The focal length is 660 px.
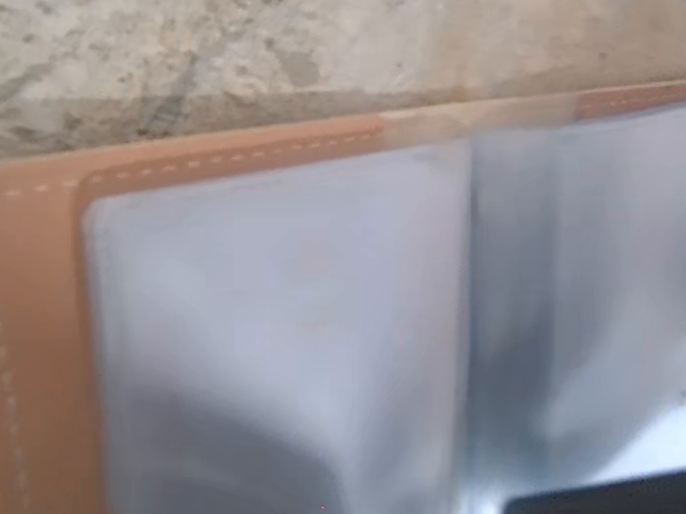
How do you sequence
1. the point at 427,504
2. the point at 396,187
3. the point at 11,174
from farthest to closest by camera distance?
the point at 427,504, the point at 396,187, the point at 11,174

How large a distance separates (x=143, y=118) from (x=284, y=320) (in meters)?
0.033

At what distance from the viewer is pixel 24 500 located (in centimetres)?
8.3

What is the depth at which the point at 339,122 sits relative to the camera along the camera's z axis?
94 mm

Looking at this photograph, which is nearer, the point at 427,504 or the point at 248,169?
the point at 248,169

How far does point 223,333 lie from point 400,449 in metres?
0.040

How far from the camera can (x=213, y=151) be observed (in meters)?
0.085

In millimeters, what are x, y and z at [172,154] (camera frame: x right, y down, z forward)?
(-22, -12, 82)

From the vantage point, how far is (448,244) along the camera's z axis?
0.110 meters

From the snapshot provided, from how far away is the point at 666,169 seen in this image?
0.134 meters

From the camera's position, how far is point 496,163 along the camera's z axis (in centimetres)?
11.1

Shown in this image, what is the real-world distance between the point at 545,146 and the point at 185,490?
7.8 cm

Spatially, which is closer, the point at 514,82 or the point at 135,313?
the point at 135,313

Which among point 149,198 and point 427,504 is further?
point 427,504

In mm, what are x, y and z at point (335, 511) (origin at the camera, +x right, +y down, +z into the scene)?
(-1, 38, 110)

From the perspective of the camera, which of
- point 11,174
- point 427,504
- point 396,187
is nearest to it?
point 11,174

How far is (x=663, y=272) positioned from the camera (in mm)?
141

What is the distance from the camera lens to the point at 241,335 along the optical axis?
0.093 meters

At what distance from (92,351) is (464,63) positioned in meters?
0.068

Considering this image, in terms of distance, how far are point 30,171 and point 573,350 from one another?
0.334 feet

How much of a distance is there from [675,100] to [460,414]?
0.075 metres

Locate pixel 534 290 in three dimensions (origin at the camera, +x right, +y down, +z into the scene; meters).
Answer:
(0.035, 0.005, 0.122)

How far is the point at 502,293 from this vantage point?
118 millimetres
